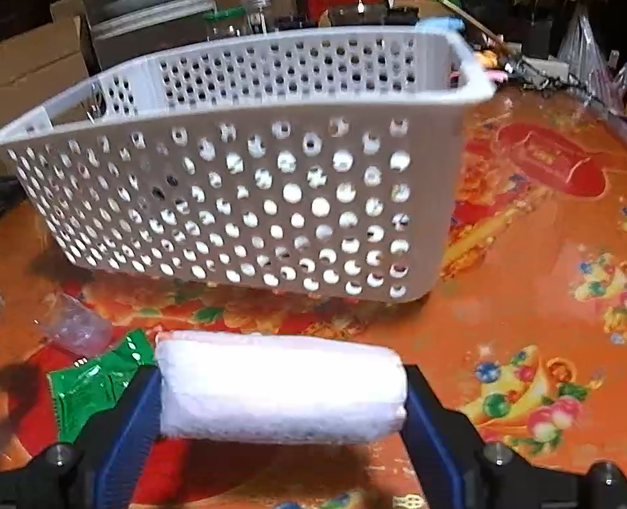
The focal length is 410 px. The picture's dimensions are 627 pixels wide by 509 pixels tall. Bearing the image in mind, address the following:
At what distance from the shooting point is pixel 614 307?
20.5 centimetres

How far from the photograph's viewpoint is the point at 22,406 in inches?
7.37

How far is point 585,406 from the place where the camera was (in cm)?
16.1

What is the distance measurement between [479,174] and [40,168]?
0.341 m

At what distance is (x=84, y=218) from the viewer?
0.730 feet

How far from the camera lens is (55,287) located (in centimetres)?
27.5

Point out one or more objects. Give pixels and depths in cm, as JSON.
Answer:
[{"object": "white rolled towel", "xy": [282, 385], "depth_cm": 10.4}]

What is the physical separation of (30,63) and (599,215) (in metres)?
0.692

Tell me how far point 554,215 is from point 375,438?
0.263 meters

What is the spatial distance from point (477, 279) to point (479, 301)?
0.063 feet

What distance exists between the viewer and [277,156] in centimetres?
16.4

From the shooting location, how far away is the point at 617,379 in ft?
0.549

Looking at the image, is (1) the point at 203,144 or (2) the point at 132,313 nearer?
(1) the point at 203,144

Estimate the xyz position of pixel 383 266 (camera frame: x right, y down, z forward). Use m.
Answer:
(0.035, 0.006, 0.198)

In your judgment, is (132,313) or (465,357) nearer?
(465,357)

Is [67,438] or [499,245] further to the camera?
[499,245]

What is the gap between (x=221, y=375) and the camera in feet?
0.343

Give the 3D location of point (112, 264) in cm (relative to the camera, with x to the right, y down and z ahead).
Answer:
(-13.7, 0.6, 25.6)
